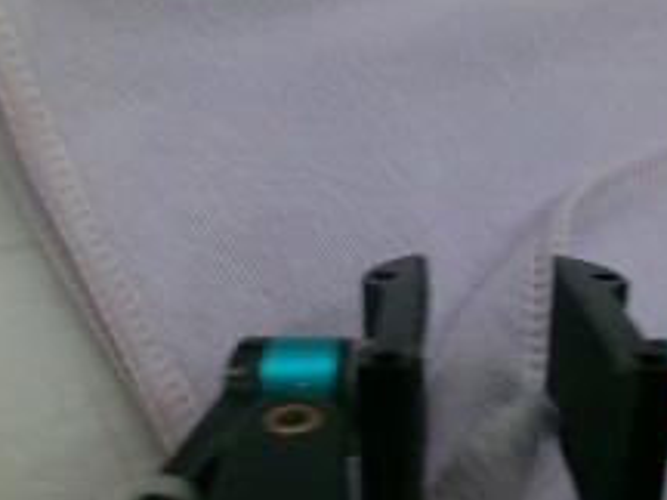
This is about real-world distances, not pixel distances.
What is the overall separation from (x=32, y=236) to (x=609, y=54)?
151mm

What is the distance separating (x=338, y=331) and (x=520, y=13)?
4.64 inches

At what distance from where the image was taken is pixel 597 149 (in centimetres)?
15.9

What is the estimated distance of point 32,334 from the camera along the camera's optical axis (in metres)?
0.12

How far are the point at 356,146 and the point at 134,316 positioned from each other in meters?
0.06

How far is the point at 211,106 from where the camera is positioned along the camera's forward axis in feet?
0.44

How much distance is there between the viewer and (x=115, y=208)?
0.358ft

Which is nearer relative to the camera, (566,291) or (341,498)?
(341,498)

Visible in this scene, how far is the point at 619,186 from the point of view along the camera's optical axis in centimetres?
15.2

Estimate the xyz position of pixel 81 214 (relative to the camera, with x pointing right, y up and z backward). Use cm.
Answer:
(-3.7, 0.5, -10.5)

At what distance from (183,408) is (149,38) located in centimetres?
7.7

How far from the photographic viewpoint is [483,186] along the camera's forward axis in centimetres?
14.1

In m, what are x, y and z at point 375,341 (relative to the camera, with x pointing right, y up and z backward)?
(0.005, -0.011, -0.078)

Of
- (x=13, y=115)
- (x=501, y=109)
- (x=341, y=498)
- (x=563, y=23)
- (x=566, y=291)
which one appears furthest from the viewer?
(x=563, y=23)

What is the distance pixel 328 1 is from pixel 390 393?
12.0 cm

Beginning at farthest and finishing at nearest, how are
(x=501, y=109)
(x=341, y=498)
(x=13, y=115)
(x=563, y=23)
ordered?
(x=563, y=23), (x=501, y=109), (x=13, y=115), (x=341, y=498)

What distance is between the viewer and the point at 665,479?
0.07 m

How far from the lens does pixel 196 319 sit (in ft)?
0.33

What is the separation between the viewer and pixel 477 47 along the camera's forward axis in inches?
6.70

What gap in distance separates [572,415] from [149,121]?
0.287 feet

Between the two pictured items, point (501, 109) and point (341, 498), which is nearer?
point (341, 498)

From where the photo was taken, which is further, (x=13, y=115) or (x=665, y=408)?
(x=13, y=115)

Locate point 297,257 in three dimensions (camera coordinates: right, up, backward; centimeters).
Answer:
(-0.6, -0.1, -11.5)
